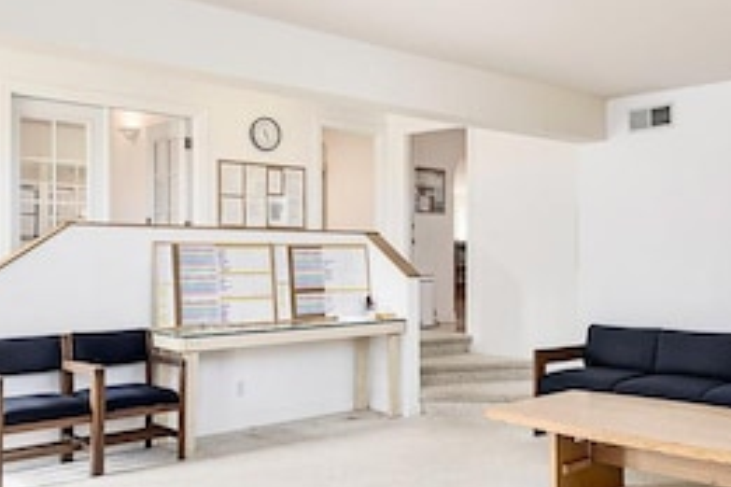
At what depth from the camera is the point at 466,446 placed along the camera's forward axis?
518 cm

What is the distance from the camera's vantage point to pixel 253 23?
14.5 ft

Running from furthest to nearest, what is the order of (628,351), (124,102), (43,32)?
(124,102) > (628,351) > (43,32)

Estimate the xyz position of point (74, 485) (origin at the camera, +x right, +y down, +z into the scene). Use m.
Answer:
(-1.50, 1.28, 4.67)

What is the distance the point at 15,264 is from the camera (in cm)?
530

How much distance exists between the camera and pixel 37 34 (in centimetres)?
376

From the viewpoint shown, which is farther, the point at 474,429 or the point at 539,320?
the point at 539,320

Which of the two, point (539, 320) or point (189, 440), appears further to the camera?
point (539, 320)

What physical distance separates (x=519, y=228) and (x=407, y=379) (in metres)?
2.25

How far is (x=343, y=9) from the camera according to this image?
4.24 m

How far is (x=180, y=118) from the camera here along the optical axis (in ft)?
23.1

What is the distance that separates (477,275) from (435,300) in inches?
76.5

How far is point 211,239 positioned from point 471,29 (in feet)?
8.11

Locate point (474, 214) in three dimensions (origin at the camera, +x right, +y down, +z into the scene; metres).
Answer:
(1.13, -0.30, 8.26)

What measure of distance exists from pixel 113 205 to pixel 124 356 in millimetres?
2004

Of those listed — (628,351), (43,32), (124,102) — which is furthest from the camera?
(124,102)

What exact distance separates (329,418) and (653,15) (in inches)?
146

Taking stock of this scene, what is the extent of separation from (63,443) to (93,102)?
282 centimetres

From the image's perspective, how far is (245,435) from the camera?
5771 millimetres

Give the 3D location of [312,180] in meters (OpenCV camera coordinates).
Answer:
(-0.44, -0.59, 7.76)

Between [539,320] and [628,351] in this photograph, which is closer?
[628,351]

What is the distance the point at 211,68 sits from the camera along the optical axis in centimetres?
428

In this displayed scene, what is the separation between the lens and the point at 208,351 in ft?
18.2
